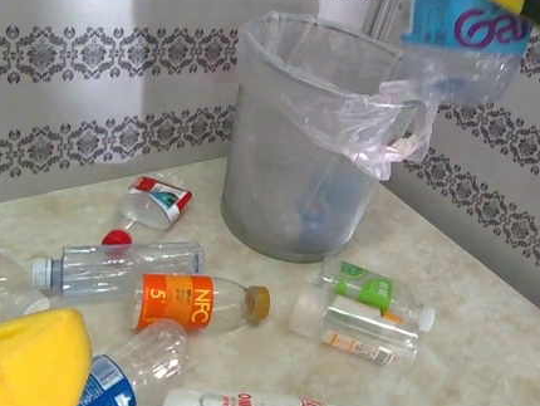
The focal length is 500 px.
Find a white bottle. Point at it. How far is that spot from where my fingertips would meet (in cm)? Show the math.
Where the fingertips would meet: pixel (334, 337), depth ≈ 9.4 cm
White bottle: pixel (92, 273), depth ≈ 54.0 cm
Forward = object depth - fingertip depth = 54.0 - 9.4 = 44.6 cm
Right of the fingertips ≈ -26.3 cm
Down from the fingertips ≈ 9.3 cm
Straight-line distance = √(forward² + right² + down²) = √(44.6² + (-26.3)² + 9.3²) = 52.6 cm
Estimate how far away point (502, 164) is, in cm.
84.0
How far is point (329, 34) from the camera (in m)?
0.765
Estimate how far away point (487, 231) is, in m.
0.879
